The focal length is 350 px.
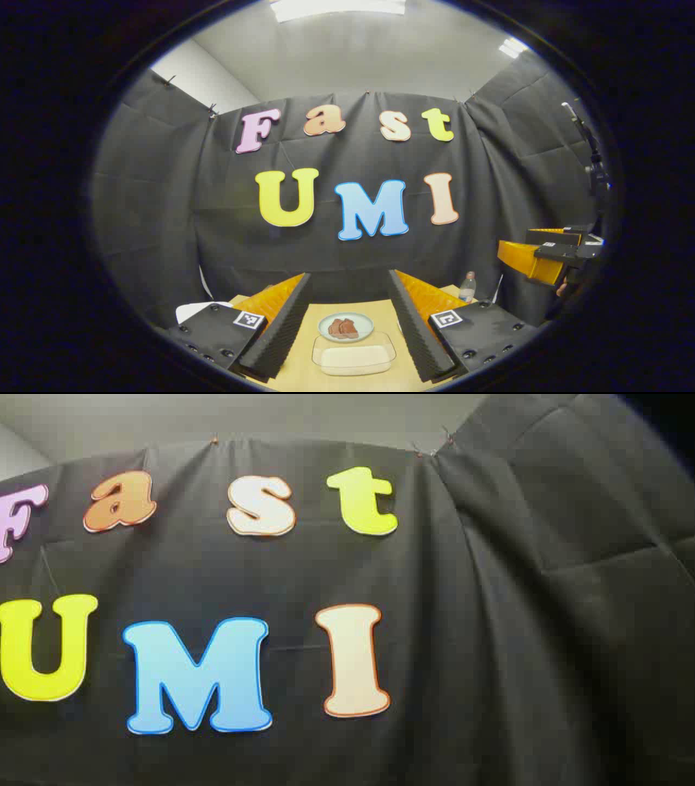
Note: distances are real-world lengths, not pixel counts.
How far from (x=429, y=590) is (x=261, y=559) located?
49.5 centimetres

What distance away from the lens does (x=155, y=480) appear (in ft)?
2.946

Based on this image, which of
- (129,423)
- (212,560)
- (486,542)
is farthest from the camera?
(129,423)

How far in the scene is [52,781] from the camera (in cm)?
48.2

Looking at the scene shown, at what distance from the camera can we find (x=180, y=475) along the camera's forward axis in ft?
3.052

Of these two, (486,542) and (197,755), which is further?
(486,542)

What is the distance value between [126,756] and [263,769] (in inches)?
13.62

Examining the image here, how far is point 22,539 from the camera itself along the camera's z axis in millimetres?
671

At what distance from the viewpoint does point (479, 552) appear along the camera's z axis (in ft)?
3.444

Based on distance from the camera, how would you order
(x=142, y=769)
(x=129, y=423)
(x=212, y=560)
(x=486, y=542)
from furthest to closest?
(x=129, y=423)
(x=486, y=542)
(x=212, y=560)
(x=142, y=769)

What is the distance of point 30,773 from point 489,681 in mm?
1276

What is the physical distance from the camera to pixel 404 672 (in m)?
0.893

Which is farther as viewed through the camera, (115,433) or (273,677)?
(115,433)

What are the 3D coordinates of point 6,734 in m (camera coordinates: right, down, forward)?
(-0.852, 0.376, 0.470)

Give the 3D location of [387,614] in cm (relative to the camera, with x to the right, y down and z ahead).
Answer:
(11.3, 7.2, 95.2)

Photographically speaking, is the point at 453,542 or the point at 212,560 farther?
the point at 453,542

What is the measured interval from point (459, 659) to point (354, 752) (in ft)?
1.320

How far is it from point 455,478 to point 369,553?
0.518 m

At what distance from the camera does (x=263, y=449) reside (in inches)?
43.13

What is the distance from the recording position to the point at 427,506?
1.165 meters

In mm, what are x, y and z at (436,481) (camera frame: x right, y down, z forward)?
(359, -473, 1228)

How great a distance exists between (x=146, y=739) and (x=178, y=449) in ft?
3.372

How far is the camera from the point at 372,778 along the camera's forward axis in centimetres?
76.4
